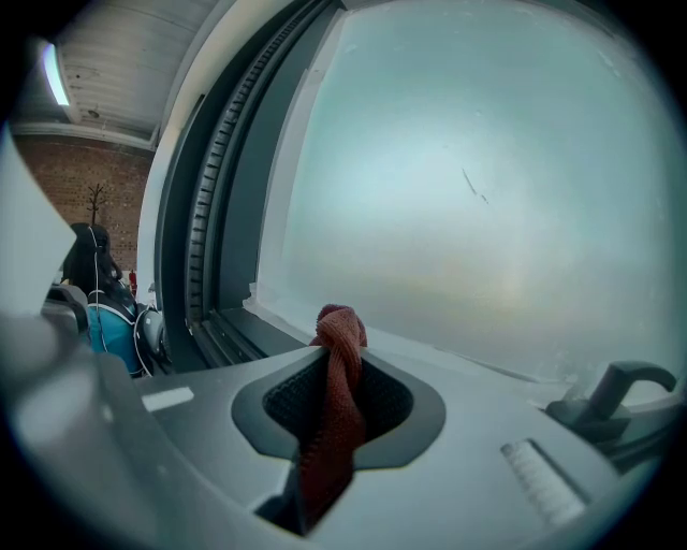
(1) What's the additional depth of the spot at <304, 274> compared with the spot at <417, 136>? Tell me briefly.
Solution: Looks like 61 mm.
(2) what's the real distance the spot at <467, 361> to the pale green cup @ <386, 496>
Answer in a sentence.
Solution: I can't spot any pale green cup.
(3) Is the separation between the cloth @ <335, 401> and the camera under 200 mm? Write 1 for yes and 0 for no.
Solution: 1
